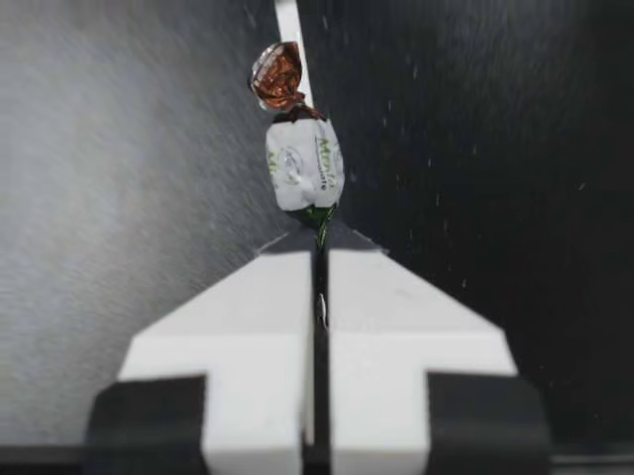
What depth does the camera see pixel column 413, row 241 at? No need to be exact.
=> Approximately 11 in.
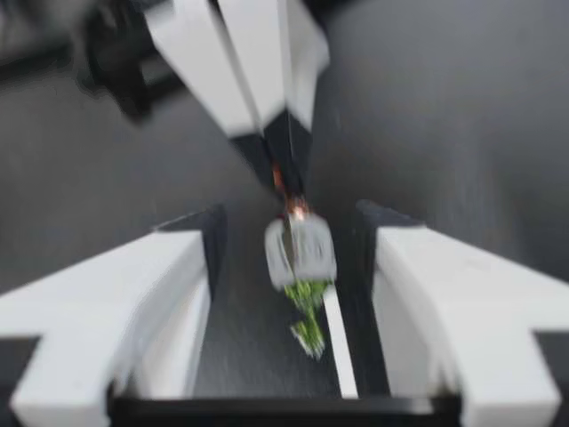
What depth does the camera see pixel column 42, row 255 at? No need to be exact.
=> Approximately 17 in.
